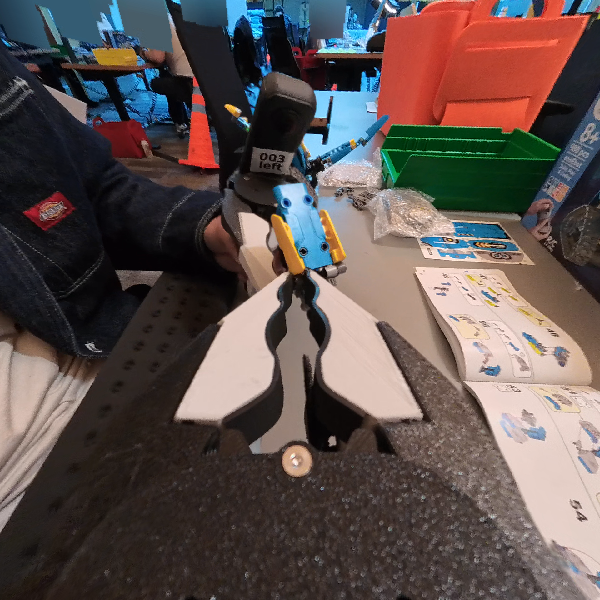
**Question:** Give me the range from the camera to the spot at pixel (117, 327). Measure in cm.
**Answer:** 33.4 cm

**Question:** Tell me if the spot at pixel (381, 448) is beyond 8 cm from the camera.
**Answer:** Nope

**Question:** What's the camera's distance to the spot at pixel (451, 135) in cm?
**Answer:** 58.2 cm

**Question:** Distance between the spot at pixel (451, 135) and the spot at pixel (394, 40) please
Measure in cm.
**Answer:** 34.8 cm

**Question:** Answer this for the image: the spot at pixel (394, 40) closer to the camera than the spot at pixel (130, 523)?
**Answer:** Nope

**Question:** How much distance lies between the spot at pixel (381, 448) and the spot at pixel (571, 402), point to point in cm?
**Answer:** 29.6 cm

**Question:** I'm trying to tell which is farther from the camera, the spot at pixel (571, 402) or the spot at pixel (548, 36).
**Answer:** The spot at pixel (548, 36)

